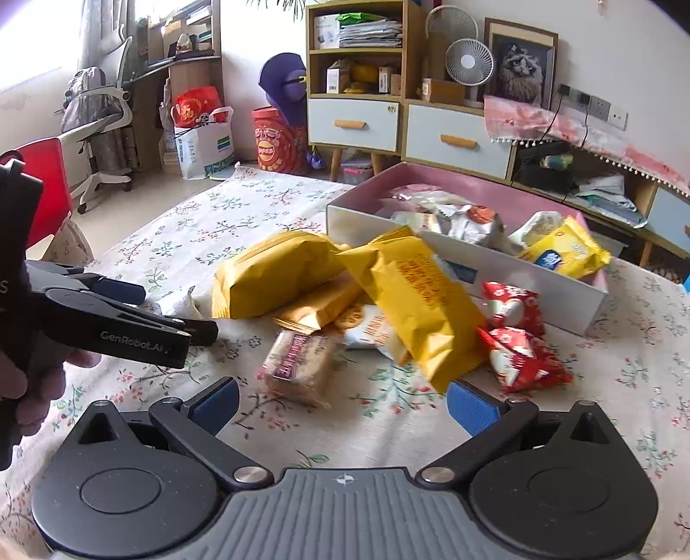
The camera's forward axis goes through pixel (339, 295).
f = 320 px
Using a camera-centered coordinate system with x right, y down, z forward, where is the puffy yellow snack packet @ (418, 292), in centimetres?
(4.1, -0.7, 18.2)
